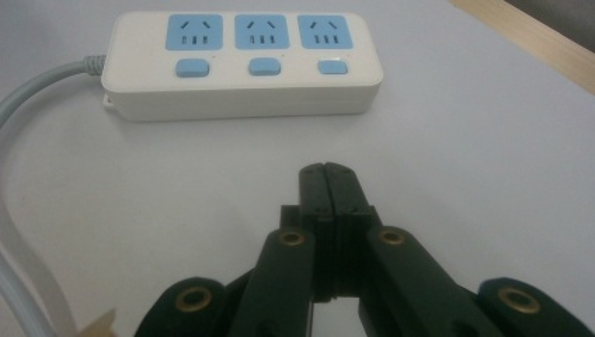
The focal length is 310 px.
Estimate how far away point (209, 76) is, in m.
0.178
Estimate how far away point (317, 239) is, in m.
0.081
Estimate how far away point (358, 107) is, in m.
0.206
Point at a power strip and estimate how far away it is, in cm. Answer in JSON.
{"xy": [242, 63], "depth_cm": 18.5}
